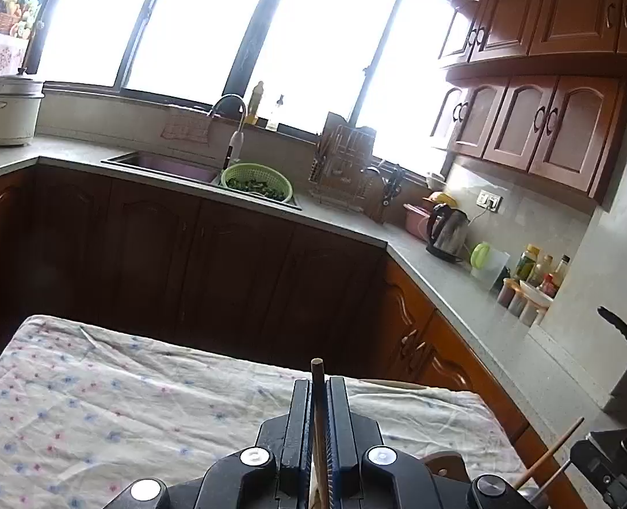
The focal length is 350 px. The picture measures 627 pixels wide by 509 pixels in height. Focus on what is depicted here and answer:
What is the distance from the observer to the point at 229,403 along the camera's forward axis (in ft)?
1.315

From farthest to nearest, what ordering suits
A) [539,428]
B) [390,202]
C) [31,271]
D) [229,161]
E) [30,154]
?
[390,202]
[229,161]
[31,271]
[30,154]
[539,428]

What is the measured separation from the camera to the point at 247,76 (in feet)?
5.734

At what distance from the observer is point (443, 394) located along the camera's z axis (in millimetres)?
563

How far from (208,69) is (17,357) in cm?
182.9

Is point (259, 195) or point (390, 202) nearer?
point (259, 195)

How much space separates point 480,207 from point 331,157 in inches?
32.01

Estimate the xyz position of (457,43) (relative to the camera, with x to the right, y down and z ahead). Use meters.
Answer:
(0.722, -1.107, 1.481)

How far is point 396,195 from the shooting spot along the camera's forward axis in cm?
167.2

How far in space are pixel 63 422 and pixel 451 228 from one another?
58.70 inches

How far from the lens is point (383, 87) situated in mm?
1896

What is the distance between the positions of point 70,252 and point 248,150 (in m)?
0.952

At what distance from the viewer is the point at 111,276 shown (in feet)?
4.106

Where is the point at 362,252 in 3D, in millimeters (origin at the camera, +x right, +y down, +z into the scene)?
(185, -9, 1356)

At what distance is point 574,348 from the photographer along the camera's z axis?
2.494ft

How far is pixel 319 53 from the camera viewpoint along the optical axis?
1777 mm

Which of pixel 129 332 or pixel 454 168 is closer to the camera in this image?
pixel 129 332

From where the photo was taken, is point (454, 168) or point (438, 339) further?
point (454, 168)

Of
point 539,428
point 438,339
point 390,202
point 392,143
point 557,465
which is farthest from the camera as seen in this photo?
point 392,143

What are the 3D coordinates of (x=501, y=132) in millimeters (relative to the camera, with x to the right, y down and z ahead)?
(752, -513, 1236)

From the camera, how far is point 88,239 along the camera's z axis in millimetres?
1181

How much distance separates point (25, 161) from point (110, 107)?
0.712 metres

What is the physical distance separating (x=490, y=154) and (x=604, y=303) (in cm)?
78.1
